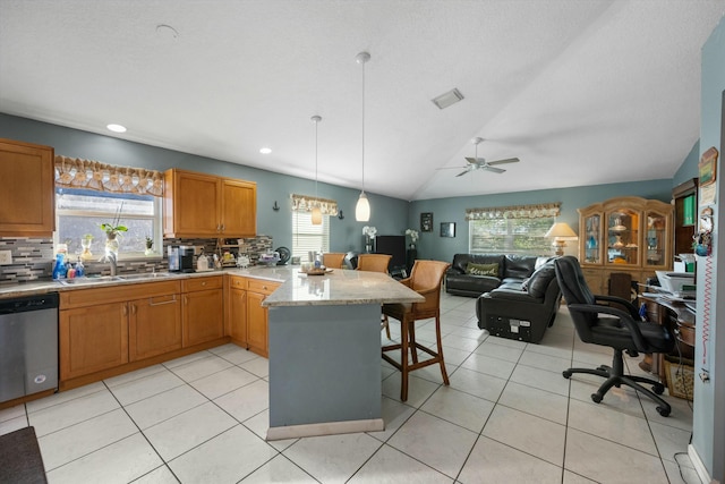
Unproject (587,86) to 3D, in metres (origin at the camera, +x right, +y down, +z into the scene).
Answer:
(2.37, -1.64, 2.95)

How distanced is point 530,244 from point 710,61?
16.5ft

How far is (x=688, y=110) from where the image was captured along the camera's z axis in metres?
3.24

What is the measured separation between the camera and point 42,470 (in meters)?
0.81

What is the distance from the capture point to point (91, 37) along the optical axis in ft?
6.02

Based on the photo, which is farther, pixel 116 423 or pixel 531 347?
pixel 531 347

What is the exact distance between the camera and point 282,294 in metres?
1.88

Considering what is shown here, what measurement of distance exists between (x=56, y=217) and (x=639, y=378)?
5.33 m

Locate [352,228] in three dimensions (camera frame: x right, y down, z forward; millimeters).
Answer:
(-206, -290, 5961)

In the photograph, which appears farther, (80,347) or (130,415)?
(80,347)

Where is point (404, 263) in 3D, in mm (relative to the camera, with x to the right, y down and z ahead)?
(1037, 526, 6820)

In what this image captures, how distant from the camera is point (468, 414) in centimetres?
201

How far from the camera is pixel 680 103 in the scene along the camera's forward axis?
3.15 metres

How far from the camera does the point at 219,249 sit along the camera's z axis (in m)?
3.75

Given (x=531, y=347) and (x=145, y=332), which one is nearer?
(x=145, y=332)

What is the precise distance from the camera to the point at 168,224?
324 centimetres

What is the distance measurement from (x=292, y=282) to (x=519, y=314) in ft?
9.02

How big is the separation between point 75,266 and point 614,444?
180 inches

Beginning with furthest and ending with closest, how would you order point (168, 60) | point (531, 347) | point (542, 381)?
point (531, 347)
point (542, 381)
point (168, 60)

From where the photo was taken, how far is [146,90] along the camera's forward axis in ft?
7.70

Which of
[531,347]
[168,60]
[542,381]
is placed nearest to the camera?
[168,60]

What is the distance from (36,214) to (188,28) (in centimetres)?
207

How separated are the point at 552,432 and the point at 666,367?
1.31 m
